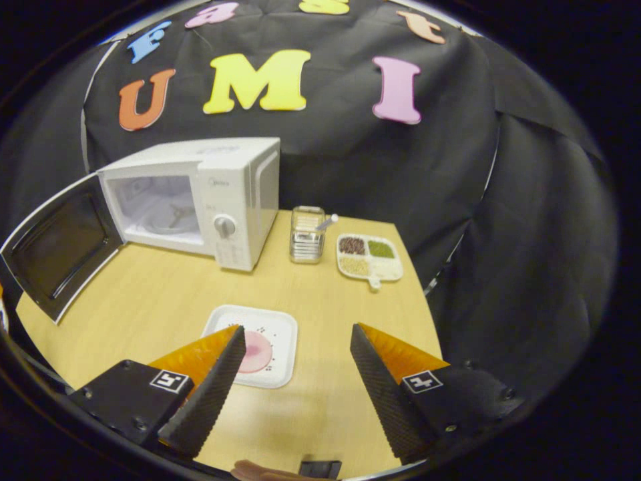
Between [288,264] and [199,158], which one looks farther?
[288,264]

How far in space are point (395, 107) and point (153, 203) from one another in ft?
2.759

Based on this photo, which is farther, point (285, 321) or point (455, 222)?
point (455, 222)

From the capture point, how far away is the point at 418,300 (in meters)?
0.427

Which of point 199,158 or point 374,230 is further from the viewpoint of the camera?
point 374,230

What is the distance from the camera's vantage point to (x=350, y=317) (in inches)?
14.65

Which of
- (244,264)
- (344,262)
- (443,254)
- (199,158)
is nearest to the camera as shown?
(199,158)

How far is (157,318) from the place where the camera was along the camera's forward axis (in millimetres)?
285

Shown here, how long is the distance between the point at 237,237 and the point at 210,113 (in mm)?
567

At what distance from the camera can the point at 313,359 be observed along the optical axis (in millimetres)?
287

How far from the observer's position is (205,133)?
1.908 ft

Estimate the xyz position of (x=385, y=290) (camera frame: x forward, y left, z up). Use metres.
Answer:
(0.447, -0.146, -0.122)

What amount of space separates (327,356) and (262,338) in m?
0.109

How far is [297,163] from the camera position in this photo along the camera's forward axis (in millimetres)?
650

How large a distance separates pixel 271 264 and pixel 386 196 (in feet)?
1.606

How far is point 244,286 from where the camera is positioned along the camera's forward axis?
398 millimetres

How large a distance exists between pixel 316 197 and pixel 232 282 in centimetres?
44.8

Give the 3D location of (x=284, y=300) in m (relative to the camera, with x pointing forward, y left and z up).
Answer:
(0.384, 0.065, -0.129)

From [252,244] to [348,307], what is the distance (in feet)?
0.762

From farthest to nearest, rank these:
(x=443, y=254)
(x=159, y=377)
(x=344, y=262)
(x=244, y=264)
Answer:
(x=443, y=254), (x=344, y=262), (x=244, y=264), (x=159, y=377)

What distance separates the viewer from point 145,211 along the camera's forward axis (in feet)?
1.623

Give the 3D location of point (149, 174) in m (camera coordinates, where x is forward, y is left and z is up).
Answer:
(0.312, 0.337, 0.157)

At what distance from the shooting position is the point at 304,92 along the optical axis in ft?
1.667
